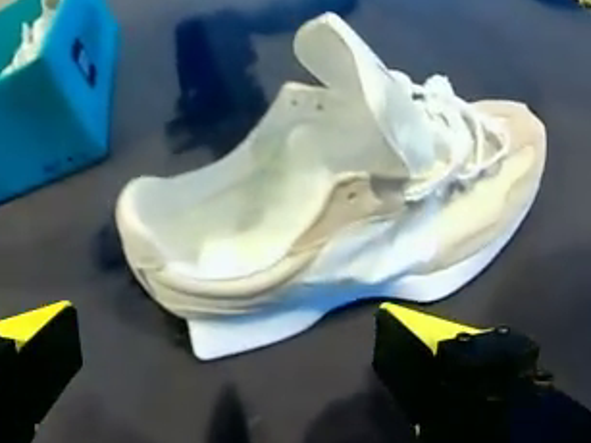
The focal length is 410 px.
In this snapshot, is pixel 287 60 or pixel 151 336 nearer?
pixel 151 336

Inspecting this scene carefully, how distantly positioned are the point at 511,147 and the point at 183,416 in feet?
0.876

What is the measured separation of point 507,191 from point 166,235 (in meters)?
0.200

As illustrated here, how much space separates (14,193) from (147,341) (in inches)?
10.65

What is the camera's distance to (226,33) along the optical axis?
500 millimetres

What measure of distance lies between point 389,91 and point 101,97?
40.0cm

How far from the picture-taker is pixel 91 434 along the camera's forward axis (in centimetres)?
23.2

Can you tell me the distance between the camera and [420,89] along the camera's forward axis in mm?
225

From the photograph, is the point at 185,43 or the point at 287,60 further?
the point at 185,43

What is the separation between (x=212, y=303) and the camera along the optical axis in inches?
8.10

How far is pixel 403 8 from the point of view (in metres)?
0.455

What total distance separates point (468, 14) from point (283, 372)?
17.45 inches

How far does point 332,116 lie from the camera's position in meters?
0.224

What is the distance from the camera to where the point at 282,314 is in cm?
23.8

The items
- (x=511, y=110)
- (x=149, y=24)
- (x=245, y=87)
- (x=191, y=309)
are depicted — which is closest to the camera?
(x=191, y=309)

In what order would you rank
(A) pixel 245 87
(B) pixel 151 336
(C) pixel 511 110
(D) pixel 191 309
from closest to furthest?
(D) pixel 191 309 → (C) pixel 511 110 → (B) pixel 151 336 → (A) pixel 245 87

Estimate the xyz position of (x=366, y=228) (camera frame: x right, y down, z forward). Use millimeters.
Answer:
(34, 4, 192)

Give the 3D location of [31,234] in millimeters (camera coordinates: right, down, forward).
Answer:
(-265, 22, 354)

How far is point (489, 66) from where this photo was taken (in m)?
0.365

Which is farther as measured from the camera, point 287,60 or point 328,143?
point 287,60

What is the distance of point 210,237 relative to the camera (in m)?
0.222

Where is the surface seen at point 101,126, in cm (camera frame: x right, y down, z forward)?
(-21.2, -10.1, 40.1)

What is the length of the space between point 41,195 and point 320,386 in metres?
0.353
